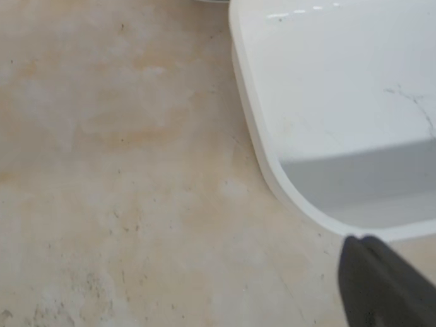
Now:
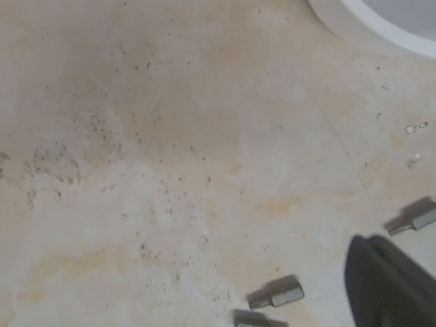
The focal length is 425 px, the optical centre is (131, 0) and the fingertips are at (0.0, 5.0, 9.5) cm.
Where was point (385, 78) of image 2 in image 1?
[325, 244]
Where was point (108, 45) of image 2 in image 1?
[103, 209]
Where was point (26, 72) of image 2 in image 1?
[32, 232]
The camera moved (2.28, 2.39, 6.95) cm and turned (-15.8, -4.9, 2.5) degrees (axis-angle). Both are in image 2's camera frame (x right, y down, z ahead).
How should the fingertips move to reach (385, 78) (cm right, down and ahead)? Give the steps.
In image 1: (325, 244)
Lens distortion: small
Corrected for the turn = (325, 244) rotated by (15.8, 4.9, -2.5) degrees = (355, 105)
Shift in x = 355 - 385 = -30 px
Pixels from centre = 355 - 131 = 224 px
Depth = (focal length × move right - pixels from centre × move ahead) / shift = (425 × 2.28 - 224 × 6.95) / (-30) = (969 - 1556.8) / (-30) = -587.8 / (-30) = 19.6 cm
Right of the camera ≈ 11.6 cm
Down from the camera ≈ 3.4 cm
From the fingertips = (right, down, depth) - fingertips = (11.6, 3.4, 19.6) - (0.0, 5.0, 9.5) = (11.6, -1.6, 10.1) cm
Is that point where the fingertips would close? no
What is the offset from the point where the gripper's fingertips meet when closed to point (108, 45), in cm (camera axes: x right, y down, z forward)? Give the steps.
In image 1: (103, 209)
Lens distortion: small
Corrected for the turn = (103, 209) rotated by (15.8, 4.9, -2.5) degrees = (146, 78)
Shift in x = 146 - 108 = 38 px
Pixels from centre = 146 - 131 = 15 px
Depth = (focal length × move right - pixels from centre × move ahead) / shift = (425 × 2.28 - 15 × 6.95) / 38 = (969 - 104.25) / 38 = 864.75 / 38 = 22.8 cm
Right of the camera ≈ -1.3 cm
Down from the camera ≈ 2.2 cm
From the fingertips = (right, down, depth) - fingertips = (-1.3, 2.2, 22.8) - (0.0, 5.0, 9.5) = (-1.3, -2.8, 13.3) cm
Is that point where the fingertips would close? no
